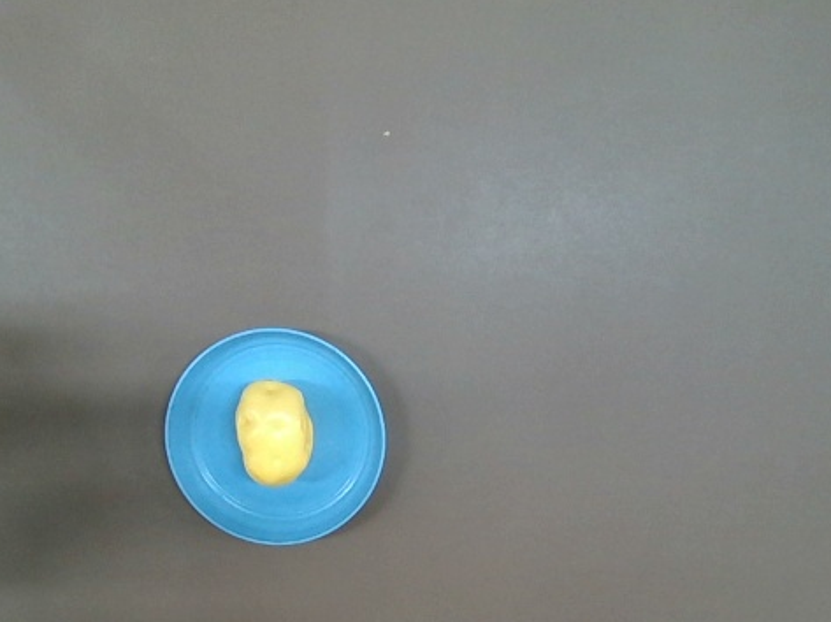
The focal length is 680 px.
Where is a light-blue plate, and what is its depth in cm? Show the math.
Location: (301, 512)
Edge pixels: (166, 436), (385, 436)
Size in the image = 385 - 166 = 219 px
Physical size ≈ 19.6 cm
Distance = focal length · physical size / size in the image = 680 · 19.6 / 219 = 60.9 cm
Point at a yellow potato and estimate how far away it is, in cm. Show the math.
Location: (274, 424)
Edge pixels: (274, 382), (274, 485)
Size in the image = 485 - 382 = 103 px
Physical size ≈ 8.8 cm
Distance = focal length · physical size / size in the image = 680 · 8.8 / 103 = 58.1 cm
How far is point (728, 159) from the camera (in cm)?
57.7
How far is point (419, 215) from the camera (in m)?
0.589
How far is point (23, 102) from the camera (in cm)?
57.9
